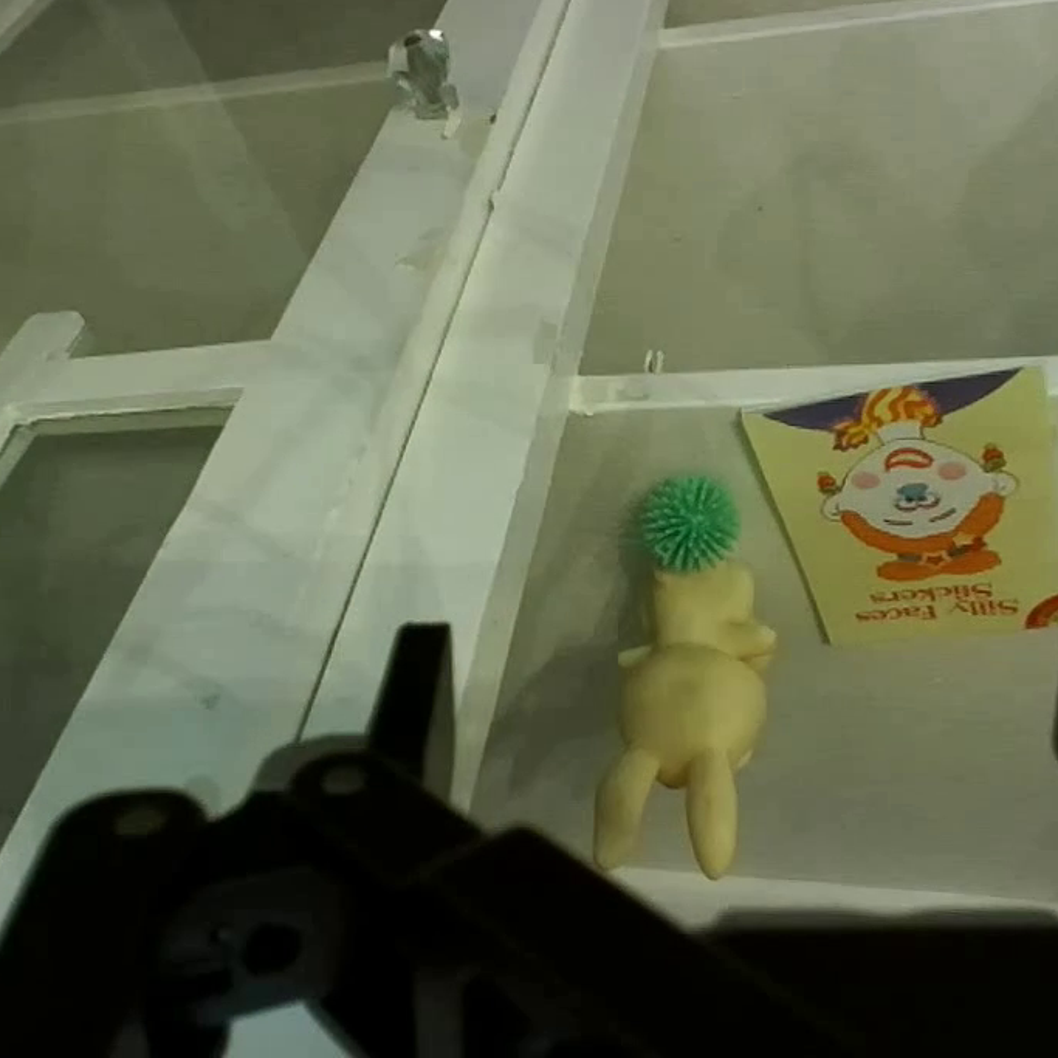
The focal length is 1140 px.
Measured point to point, the sticker card at (x=931, y=508) and the spiky green ball at (x=691, y=525) are nine centimetres apart.
A gripper closing on the spiky green ball needs an opening of about four centimetres.
The distance between the lens and the sticker card is forty-four centimetres.
